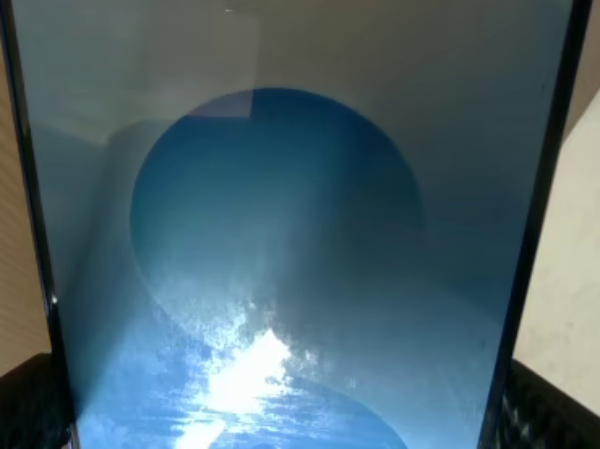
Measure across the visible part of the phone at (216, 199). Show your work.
Actual size ≈ 7.3 cm
Edge pixels: (30, 199), (545, 199)
Size in pixels = 545 − 30 = 515 px
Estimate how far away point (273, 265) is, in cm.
7.8
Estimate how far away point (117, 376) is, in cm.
8.6
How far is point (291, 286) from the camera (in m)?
0.079
